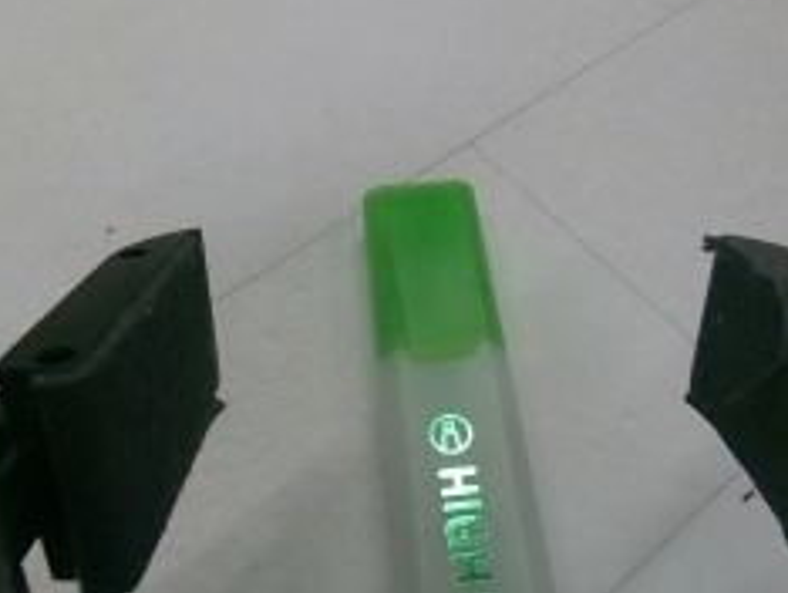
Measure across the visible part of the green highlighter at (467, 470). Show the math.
True size ≈ 2.4 cm
Opposite edges: (393, 478), (527, 465)
Apparent size = √((527 − 393)² + (478 − 465)²) = 135 px
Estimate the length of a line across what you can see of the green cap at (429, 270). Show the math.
True size ≈ 2.3 cm
Opposite edges: (370, 277), (488, 265)
Apparent size = √((488 − 370)² + (277 − 265)²) = 119 px
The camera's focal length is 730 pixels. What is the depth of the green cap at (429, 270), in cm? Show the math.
Distance = focal length × true size / apparent size = 730 × 2.3 / 119 = 14.1 cm
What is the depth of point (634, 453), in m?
0.139
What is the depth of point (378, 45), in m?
0.195
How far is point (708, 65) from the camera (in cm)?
19.1
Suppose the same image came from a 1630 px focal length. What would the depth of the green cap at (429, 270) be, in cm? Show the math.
Distance = focal length × true size / apparent size = 1630 × 2.3 / 119 = 31.5 cm
